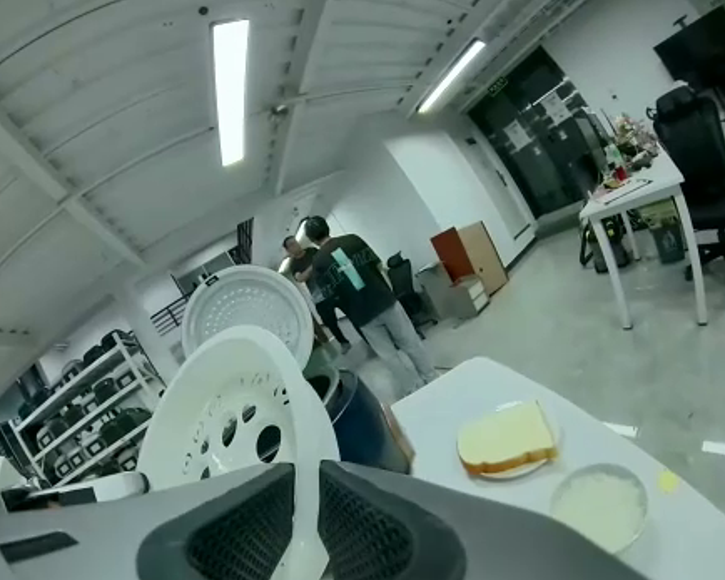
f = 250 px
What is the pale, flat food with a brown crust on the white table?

A slice of bread

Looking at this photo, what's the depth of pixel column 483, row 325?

2.49 meters

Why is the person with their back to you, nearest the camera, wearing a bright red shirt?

That person's shirt isn't bright red; it's dark with a light teal design on the back.

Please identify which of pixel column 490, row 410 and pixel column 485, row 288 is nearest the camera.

pixel column 490, row 410

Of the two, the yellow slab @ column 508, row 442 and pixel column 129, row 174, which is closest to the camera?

the yellow slab @ column 508, row 442

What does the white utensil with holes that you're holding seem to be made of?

Plastic

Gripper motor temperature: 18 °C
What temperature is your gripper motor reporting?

My gripper motor is reporting 18 °C.

